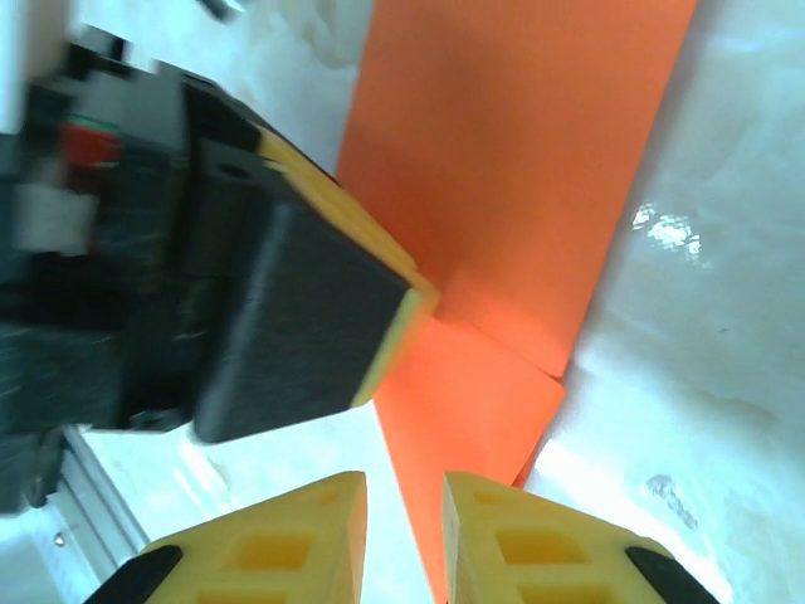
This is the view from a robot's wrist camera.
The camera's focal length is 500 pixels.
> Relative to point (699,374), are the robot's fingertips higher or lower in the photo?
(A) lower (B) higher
A
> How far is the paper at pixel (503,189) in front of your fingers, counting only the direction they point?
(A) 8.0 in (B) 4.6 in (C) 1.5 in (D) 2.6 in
D
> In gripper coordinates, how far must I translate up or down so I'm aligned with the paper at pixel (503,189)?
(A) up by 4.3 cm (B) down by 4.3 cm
A
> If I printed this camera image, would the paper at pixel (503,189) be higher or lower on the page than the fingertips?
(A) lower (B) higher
B
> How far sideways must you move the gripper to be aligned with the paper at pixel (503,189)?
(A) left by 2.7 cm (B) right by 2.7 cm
B
